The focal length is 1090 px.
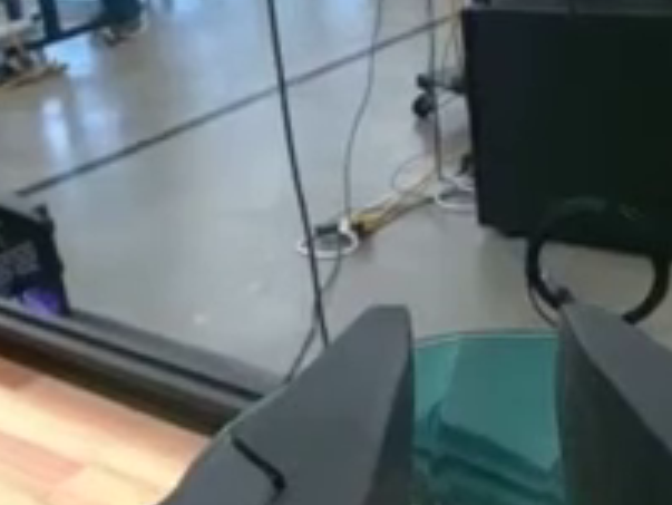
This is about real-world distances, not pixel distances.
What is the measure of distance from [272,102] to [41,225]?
8.358 ft

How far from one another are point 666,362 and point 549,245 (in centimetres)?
255.3

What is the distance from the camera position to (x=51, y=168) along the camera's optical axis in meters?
3.373

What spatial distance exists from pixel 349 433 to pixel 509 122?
2496mm

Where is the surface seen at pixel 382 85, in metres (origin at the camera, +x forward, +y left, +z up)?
(3.833, -0.172, 0.600)

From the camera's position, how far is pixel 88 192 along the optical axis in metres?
3.165

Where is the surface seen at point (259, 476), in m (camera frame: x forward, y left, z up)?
(0.070, 0.005, -0.014)

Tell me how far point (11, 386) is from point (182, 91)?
3.546 m

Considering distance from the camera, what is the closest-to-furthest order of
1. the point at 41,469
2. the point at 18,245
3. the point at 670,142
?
1. the point at 41,469
2. the point at 18,245
3. the point at 670,142

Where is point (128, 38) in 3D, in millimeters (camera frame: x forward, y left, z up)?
(4822, 919, 959)

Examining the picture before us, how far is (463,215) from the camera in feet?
9.186

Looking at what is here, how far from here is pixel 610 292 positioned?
2.389 m

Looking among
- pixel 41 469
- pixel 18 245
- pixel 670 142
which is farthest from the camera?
pixel 670 142

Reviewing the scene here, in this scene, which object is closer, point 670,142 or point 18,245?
point 18,245

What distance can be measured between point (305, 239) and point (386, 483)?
2.640m

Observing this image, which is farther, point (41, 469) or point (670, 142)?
point (670, 142)

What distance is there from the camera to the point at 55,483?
0.445 meters

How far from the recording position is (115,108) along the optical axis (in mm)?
3894

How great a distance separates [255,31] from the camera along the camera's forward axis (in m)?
4.704

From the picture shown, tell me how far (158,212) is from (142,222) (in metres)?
0.076

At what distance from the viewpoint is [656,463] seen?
7.9 centimetres

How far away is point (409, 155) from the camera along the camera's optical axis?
322.2cm

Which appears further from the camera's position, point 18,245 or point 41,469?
point 18,245
